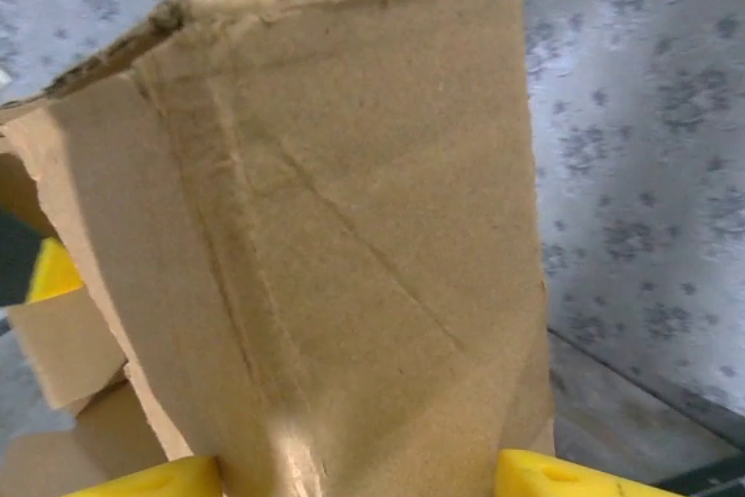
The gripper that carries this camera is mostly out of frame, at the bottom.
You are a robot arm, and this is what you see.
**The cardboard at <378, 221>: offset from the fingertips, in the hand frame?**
0.2 centimetres to the right, 5.1 centimetres up, 0.5 centimetres back

